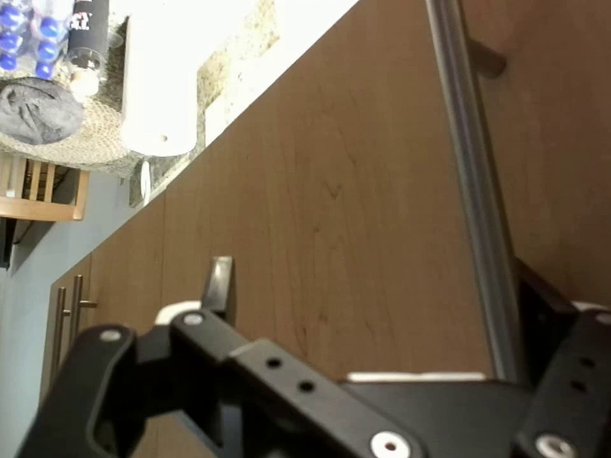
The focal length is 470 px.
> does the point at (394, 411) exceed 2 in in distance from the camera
Yes
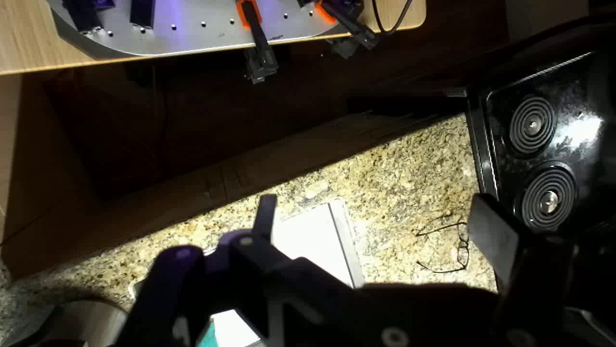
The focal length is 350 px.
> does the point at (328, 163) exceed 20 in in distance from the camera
Yes
